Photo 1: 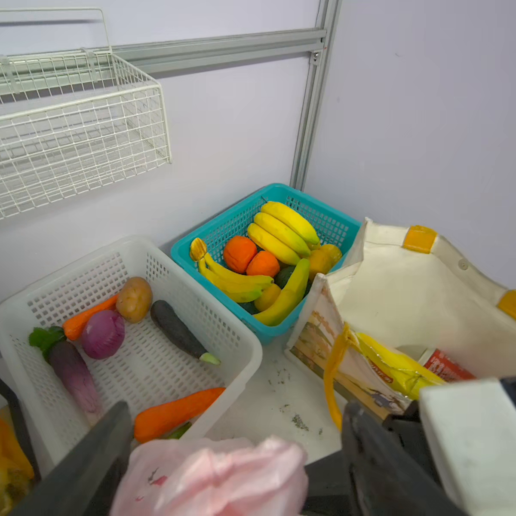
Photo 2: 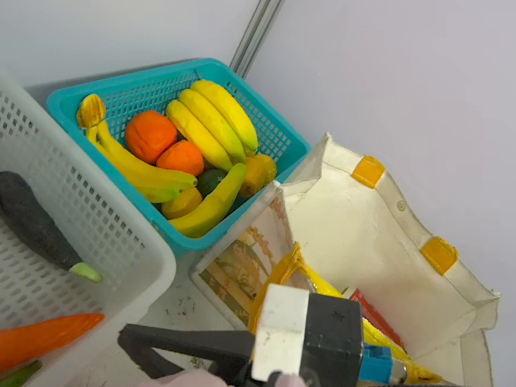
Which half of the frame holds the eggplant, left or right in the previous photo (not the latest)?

Left

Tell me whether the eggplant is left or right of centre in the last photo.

Left

